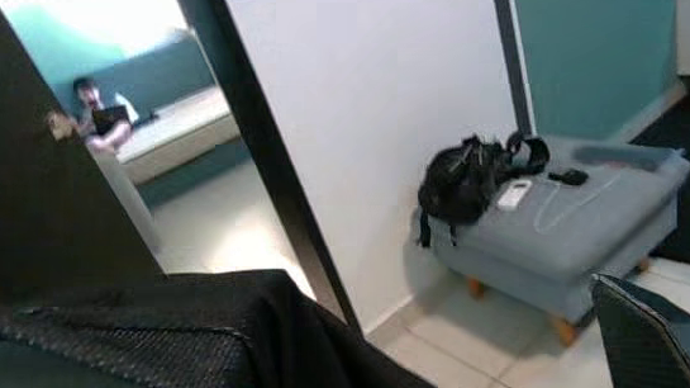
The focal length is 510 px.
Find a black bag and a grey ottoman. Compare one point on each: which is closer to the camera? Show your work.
Black bag: pixel (469, 174), depth ≈ 115.3 cm
Grey ottoman: pixel (562, 227), depth ≈ 103.6 cm
Depths: 103.6 < 115.3
Closer: grey ottoman
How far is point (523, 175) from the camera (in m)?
1.219
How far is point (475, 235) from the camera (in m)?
1.146
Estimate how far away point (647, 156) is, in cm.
114.8
